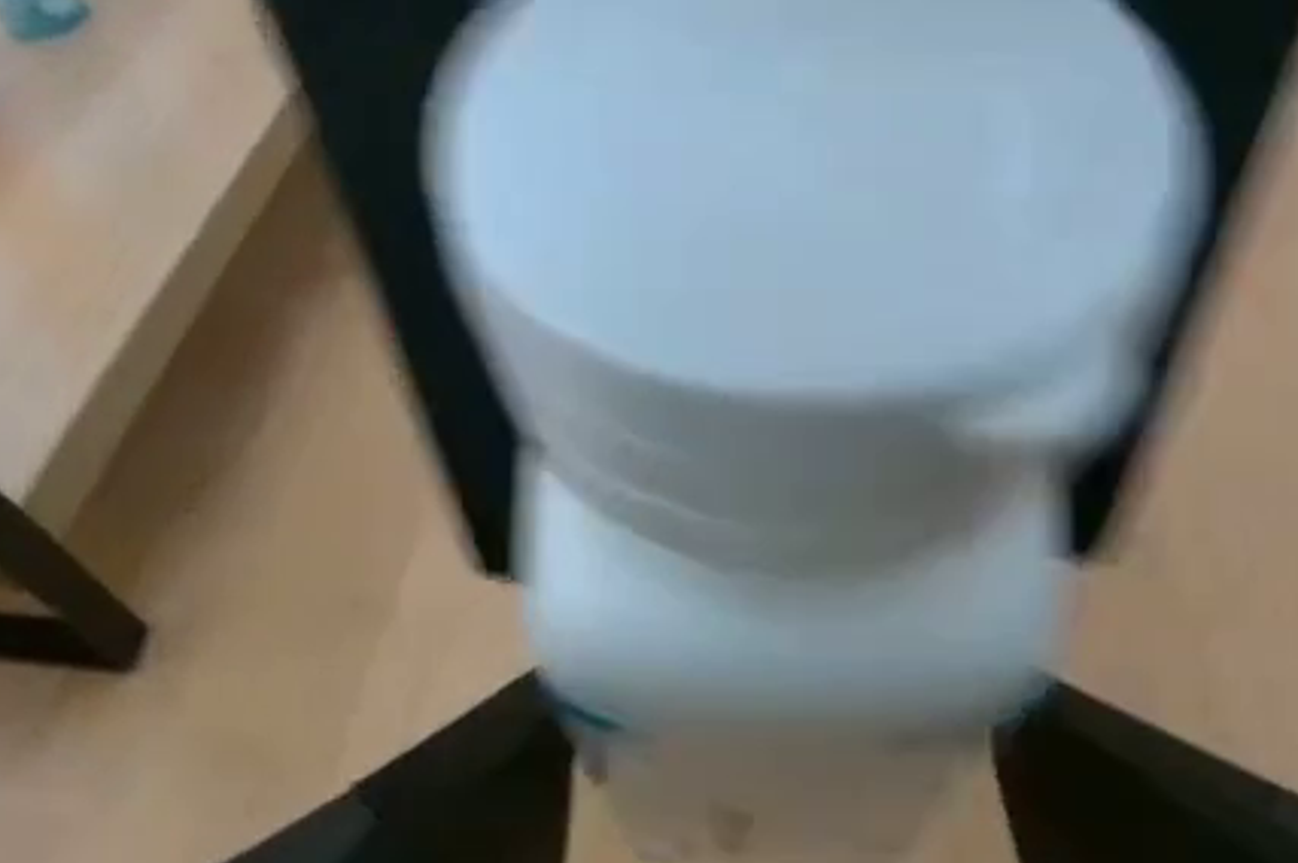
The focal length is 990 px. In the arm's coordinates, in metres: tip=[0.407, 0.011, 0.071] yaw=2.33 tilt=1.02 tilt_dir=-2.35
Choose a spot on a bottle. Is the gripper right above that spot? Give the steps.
Bottle: pixel (819, 208)
Going straight down, the gripper lands at: (780, 728)
Error right in the picture ≈ 0.000 m
Error up in the picture ≈ -0.013 m, ignoring height (the point only appears above the landing spot because of the viewpoint)
Picture right, in the arm's axes = (cos(yaw), sin(yaw)) = (cos(2.33), sin(2.33)) = (-0.688, 0.725)
Picture up, in the arm's axes = (-sin(yaw), cos(yaw)) = (-0.725, -0.688)
Move = error right × picture right + error up × picture up = 0.000 × (-0.688, 0.725) + (-0.013) × (-0.725, -0.688) = (0.009, 0.009) m
Goal = tip + move = (0.407, 0.011) + (0.009, 0.009) = (0.416, 0.020) m
Length of the move = √(0.009² + 0.009²) = 0.013 m
Lined up (within 0.02 m)? 0.013 < 0.02, so yes
